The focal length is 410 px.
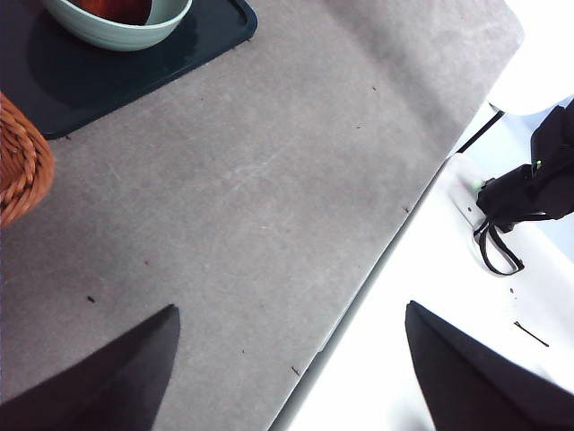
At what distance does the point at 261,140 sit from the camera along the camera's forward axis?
0.391m

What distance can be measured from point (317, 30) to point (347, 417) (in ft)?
1.375

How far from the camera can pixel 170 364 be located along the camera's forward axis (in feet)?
0.374

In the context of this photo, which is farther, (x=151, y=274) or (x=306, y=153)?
(x=306, y=153)

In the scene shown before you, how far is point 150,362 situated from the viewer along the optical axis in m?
0.101

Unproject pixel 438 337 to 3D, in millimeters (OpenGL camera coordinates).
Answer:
(34, -29, -97)

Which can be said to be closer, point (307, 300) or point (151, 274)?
point (151, 274)

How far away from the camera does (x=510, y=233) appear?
0.527m

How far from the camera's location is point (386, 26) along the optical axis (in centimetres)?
56.9

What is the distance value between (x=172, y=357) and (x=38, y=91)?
10.88 inches

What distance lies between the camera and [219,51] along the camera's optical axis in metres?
0.401

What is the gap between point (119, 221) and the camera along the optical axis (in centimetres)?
30.0

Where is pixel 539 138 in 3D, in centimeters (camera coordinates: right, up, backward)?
(27.2, 8.6, -45.3)

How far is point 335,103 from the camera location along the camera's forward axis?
0.462m

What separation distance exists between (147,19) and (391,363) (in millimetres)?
364

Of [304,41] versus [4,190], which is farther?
[304,41]

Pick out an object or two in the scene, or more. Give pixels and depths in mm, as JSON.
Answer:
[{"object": "bowl", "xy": [117, 27], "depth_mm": 296}, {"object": "wicker basket", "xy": [19, 161], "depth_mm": 230}]

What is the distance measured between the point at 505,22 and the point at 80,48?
0.760 meters
